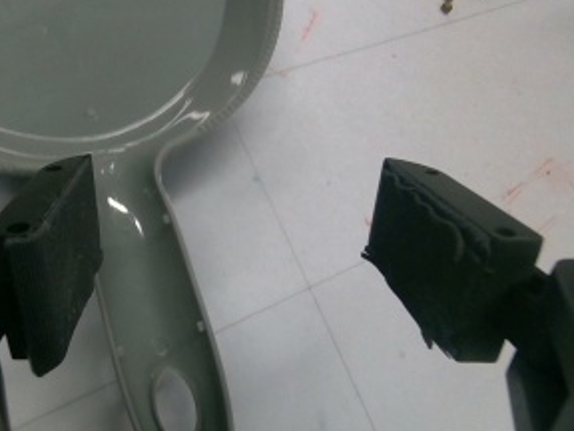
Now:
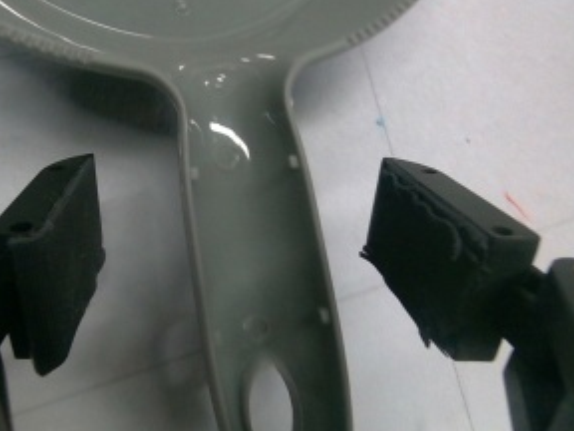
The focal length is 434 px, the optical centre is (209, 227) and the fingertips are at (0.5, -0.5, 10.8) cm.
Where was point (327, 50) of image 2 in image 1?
[191, 133]
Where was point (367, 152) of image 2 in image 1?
[249, 202]
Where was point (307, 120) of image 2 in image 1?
[196, 185]
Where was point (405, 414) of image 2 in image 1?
[307, 405]
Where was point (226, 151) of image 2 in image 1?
[123, 218]
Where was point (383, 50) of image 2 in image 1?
[252, 125]
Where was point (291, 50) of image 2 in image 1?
[165, 137]
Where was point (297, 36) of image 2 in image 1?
[174, 124]
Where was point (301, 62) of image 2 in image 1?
[169, 146]
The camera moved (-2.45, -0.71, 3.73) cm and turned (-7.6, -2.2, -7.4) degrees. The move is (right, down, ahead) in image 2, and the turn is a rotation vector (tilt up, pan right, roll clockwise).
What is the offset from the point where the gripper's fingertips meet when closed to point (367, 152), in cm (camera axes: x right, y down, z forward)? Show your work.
Same point in image 1: (249, 202)
Lens distortion: small
With the camera's turn undone = (249, 202) rotated by (7.6, 2.2, 7.4) degrees = (273, 150)
Disparity in x = 273 - 367 = -94 px
Pixels from centre = 273 - 209 = 64 px
Depth = (focal length × move right - pixels from centre × move ahead) / disparity = (434 × (-2.45) - 64 × 3.73) / (-94) = (-1063.3 - 238.72) / (-94) = -1302.02 / (-94) = 13.9 cm
Right of the camera = (x - centre x) × depth / focal length = (367 - 209) × 13.9 / 434 = 5.1 cm
Down from the camera = (y - centre y) × depth / focal length = (152 - 227) × 13.9 / 434 = -2.4 cm
Offset = (right, down, depth) - fingertips = (5.1, -2.4, 13.9) - (0.5, -0.5, 10.8) = (4.6, -1.9, 3.1) cm
Would the fingertips close on that exact spot? no
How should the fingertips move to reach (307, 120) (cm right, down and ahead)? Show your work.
Same point in image 1: (196, 185)
Lens distortion: small
With the camera's turn undone = (196, 185) rotated by (7.6, 2.2, 7.4) degrees = (222, 126)
Disparity in x = 222 - 307 = -85 px
Pixels from centre = 222 - 209 = 13 px
Depth = (focal length × move right - pixels from centre × move ahead) / disparity = (434 × (-2.45) - 13 × 3.73) / (-85) = (-1063.3 - 48.49) / (-85) = -1111.79 / (-85) = 13.1 cm
Right of the camera = (x - centre x) × depth / focal length = (307 - 209) × 13.1 / 434 = 3.0 cm
Down from the camera = (y - centre y) × depth / focal length = (120 - 227) × 13.1 / 434 = -3.2 cm
Offset = (right, down, depth) - fingertips = (3.0, -3.2, 13.1) - (0.5, -0.5, 10.8) = (2.5, -2.7, 2.3) cm
Would the fingertips close on that exact spot? no
